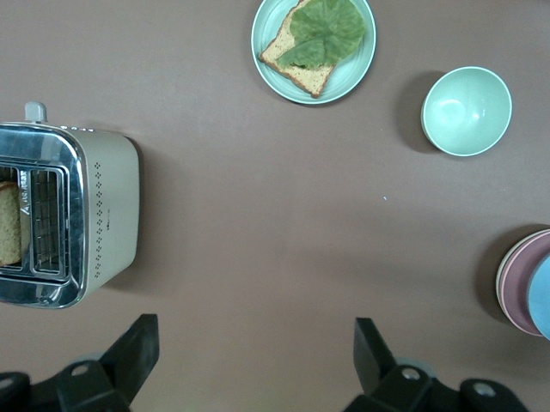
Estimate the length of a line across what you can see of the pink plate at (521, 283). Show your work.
Actual size: about 15.3 cm
Edges: (518, 328), (526, 241)
Apparent size = sqrt((526 - 518)^2 + (328 - 241)^2) = 87 px
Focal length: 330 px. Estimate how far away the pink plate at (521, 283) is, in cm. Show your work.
Distance = focal length * actual size / apparent size = 330 * 15.3 / 87 = 58.0 cm
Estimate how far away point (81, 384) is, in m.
0.098
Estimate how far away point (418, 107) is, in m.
0.561
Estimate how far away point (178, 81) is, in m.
0.568
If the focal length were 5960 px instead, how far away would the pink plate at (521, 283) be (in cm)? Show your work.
Distance = focal length * actual size / apparent size = 5960 * 15.3 / 87 = 1048.1 cm
